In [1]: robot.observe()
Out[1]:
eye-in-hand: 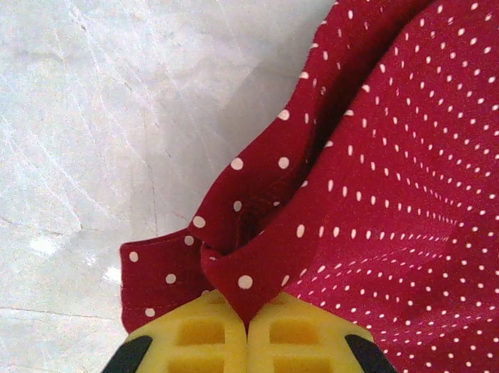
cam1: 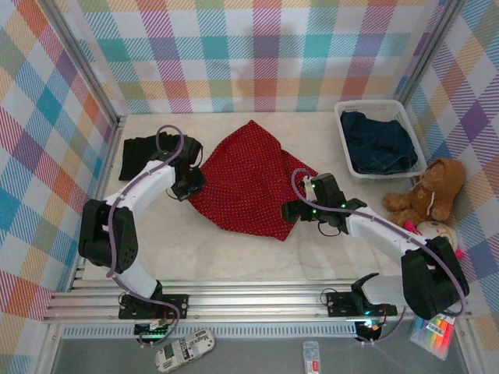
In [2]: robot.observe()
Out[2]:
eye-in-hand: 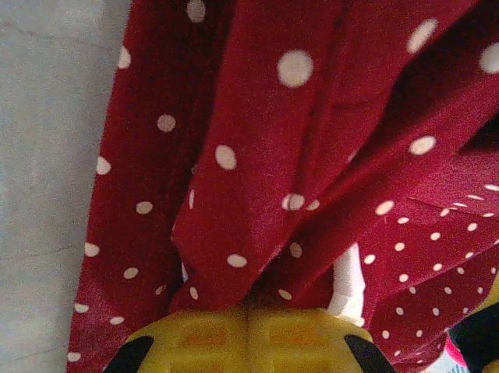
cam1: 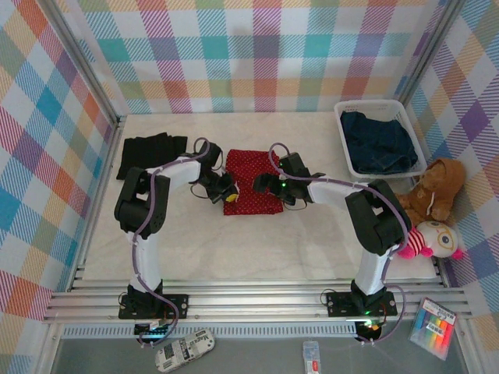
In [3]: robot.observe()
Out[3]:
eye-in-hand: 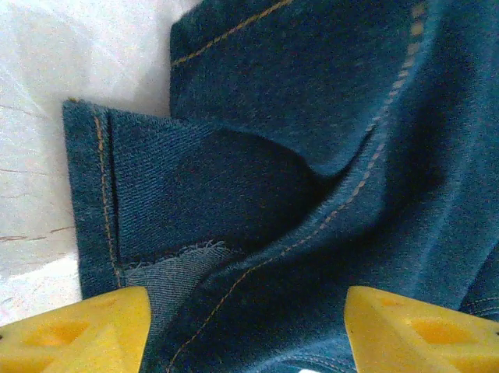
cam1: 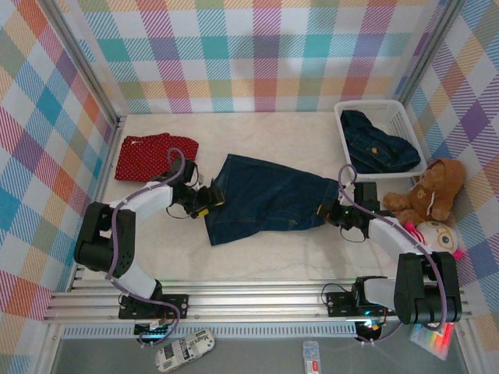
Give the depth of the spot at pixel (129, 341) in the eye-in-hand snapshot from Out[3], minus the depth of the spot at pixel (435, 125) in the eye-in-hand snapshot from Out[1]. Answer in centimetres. -10.1
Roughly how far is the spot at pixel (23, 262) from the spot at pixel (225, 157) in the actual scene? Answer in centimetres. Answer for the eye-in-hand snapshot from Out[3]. 7.5
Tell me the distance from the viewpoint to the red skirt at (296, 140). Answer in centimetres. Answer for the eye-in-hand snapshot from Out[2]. 4.8
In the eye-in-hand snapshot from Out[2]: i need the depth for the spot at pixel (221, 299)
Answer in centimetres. 6.7
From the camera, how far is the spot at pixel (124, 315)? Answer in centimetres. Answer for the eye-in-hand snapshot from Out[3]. 7.5
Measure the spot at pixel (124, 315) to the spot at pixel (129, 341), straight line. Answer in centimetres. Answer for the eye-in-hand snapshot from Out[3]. 0.9
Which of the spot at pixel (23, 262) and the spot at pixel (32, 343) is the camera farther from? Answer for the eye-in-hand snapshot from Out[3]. spot at pixel (23, 262)
